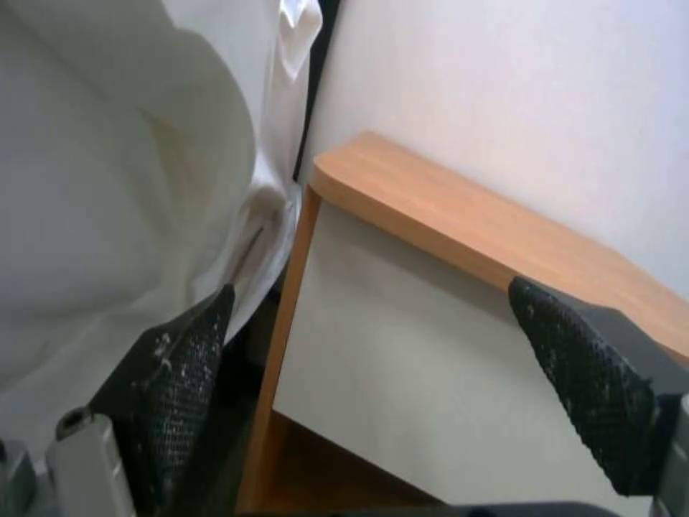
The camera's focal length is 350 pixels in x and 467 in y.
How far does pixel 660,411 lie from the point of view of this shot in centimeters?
7.1cm, roughly.
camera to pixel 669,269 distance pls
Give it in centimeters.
Looks like 52.0cm.
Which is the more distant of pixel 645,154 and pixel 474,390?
Pixel 645,154 is the more distant one.
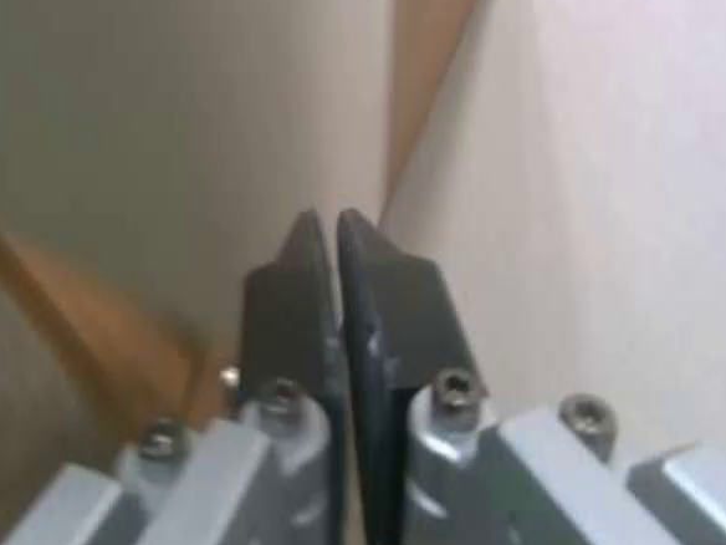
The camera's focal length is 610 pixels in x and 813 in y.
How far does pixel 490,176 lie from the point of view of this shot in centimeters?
66.4cm, roughly.
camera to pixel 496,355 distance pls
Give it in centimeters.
Looks like 71.6cm.
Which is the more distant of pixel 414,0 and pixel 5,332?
Pixel 5,332 is the more distant one.
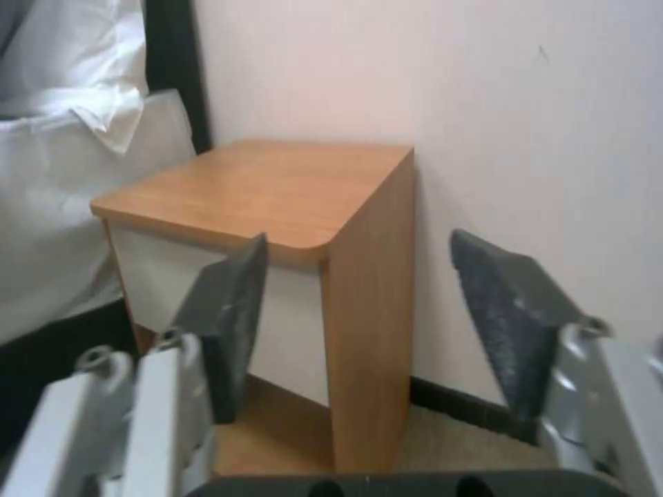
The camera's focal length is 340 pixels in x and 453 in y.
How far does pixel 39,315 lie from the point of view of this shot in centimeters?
49.8cm, roughly.
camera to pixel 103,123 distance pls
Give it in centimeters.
Looks like 54.7cm.
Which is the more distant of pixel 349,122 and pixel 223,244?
Pixel 349,122 is the more distant one.
